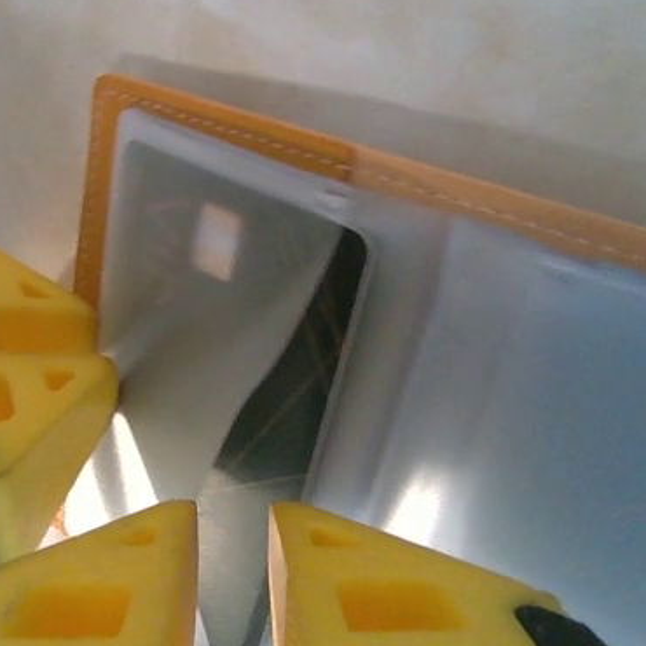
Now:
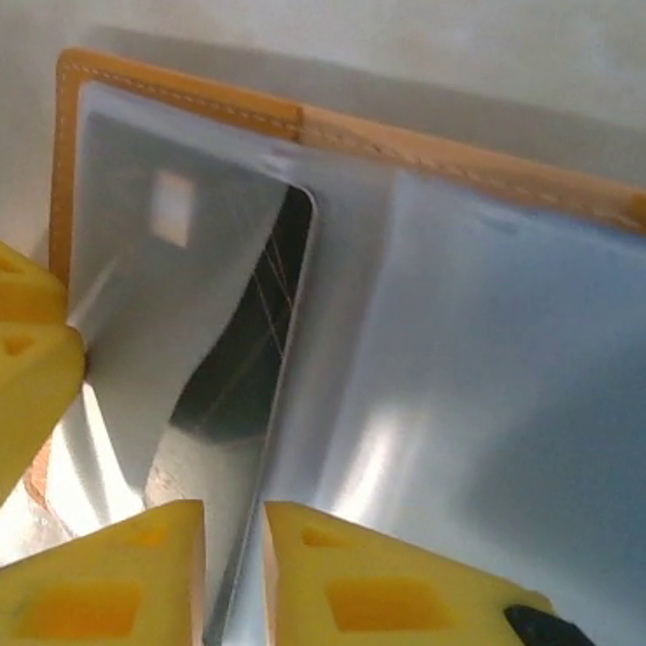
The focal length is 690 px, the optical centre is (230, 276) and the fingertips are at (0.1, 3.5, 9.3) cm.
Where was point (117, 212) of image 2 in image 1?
[157, 242]
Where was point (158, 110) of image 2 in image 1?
[203, 143]
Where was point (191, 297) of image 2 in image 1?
[236, 332]
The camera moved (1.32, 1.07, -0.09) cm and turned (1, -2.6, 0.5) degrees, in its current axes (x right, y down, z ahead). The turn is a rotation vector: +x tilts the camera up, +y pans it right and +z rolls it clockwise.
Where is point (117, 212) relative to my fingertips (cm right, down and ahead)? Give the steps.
Match in image 1: (157, 242)
Lens distortion: small
With the camera's turn undone = (157, 242) rotated by (-1, 2.6, -0.5) degrees = (188, 255)
Parallax in x = 188 − 117 = 71 px
Pixels from centre = 188 − 230 = -42 px
Depth = (focal length × move right − pixels from centre × move ahead) / parallax = (690 × 1.32 − (-42) × (-0.09)) / 71 = (910.8 − 3.78) / 71 = 907.02 / 71 = 12.8 cm
Right of the camera = (x − centre x) × depth / focal length = (117 − 230) × 12.8 / 690 = -2.1 cm
Down from the camera = (y − centre y) × depth / focal length = (212 − 276) × 12.8 / 690 = -1.2 cm
From the fingertips = (right, down, depth) − fingertips = (-2.1, -1.2, 12.8) − (0.1, 3.5, 9.3) = (-2.2, -4.7, 3.5) cm
Is that point where the fingertips would close? no
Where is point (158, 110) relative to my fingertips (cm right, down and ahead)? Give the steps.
Match in image 1: (203, 143)
Lens distortion: small
With the camera's turn undone = (203, 143) rotated by (-1, 2.6, -0.5) degrees = (233, 156)
Parallax in x = 233 − 158 = 75 px
Pixels from centre = 233 − 230 = 3 px
Depth = (focal length × move right − pixels from centre × move ahead) / parallax = (690 × 1.32 − 3 × (-0.09)) / 75 = (910.8 − (-0.27)) / 75 = 911.07 / 75 = 12.1 cm
Right of the camera = (x − centre x) × depth / focal length = (158 − 230) × 12.1 / 690 = -1.3 cm
Down from the camera = (y − centre y) × depth / focal length = (110 − 276) × 12.1 / 690 = -2.9 cm
From the fingertips = (right, down, depth) − fingertips = (-1.3, -2.9, 12.1) − (0.1, 3.5, 9.3) = (-1.4, -6.4, 2.8) cm
Is that point where the fingertips would close? no
